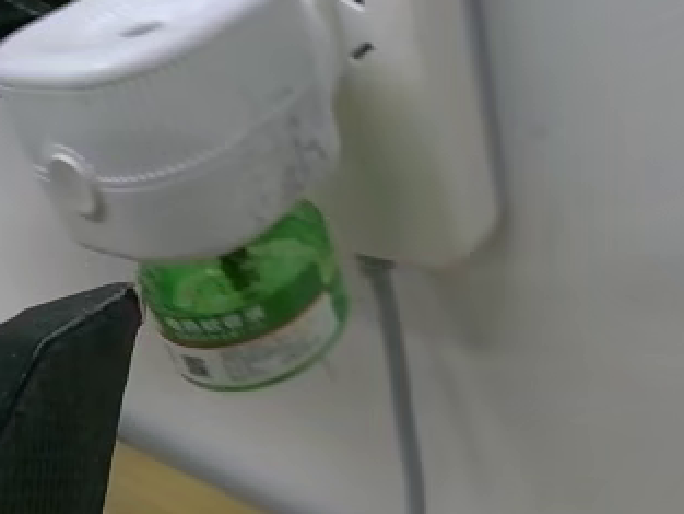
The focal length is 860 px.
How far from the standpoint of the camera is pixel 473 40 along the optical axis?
221 mm

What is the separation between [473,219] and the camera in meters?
0.231

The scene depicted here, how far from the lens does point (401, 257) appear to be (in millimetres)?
248

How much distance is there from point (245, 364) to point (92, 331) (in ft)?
0.309

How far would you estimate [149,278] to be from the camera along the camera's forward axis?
17.3 cm

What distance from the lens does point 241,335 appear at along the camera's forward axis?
17.5 centimetres

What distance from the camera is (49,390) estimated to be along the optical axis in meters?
0.077

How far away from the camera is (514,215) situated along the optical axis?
0.243m

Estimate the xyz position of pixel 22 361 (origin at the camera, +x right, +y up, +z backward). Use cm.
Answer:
(-2.8, -0.9, -7.6)

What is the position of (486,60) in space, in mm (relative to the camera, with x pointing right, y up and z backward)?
(38, 52, -222)

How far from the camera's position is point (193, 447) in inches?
17.62

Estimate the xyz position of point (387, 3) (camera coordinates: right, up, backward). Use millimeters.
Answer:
(11, 61, -204)

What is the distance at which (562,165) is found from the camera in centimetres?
22.5
